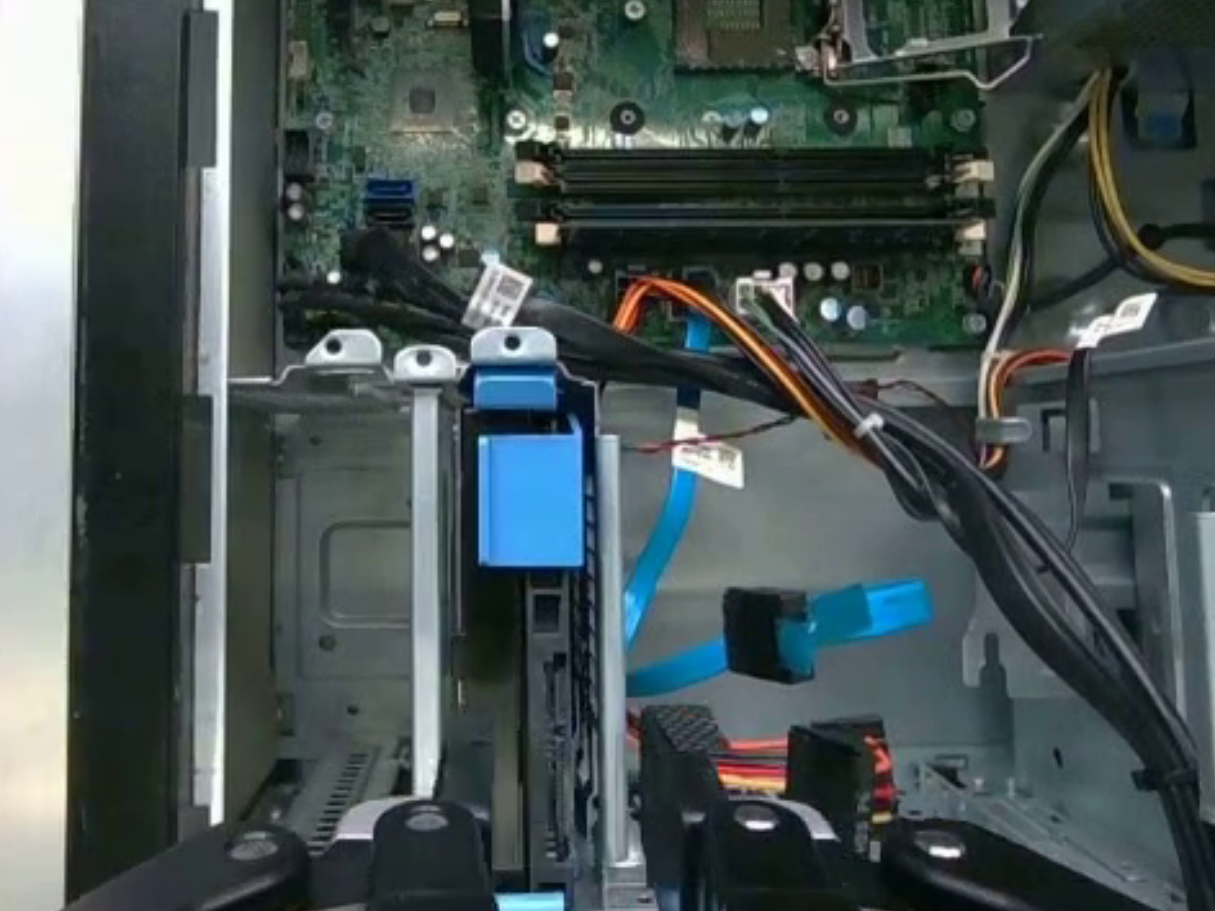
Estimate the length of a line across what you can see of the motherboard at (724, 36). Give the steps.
Actual span: about 24.6 cm
Edge pixels: (289, 26), (1020, 43)
Span in pixels = sqrt((1020 - 289)^2 + (43 - 26)^2) = 731 px
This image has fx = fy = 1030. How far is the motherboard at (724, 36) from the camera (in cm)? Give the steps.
Distance from the camera = focal length * actual span / span in pixels = 1030 * 24.6 / 731 = 34.7 cm
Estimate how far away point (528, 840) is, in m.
0.20
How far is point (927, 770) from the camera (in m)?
0.34
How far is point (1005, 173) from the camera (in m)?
0.36
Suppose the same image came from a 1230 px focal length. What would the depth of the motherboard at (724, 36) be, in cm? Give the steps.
Distance from the camera = focal length * actual span / span in pixels = 1230 * 24.6 / 731 = 41.4 cm
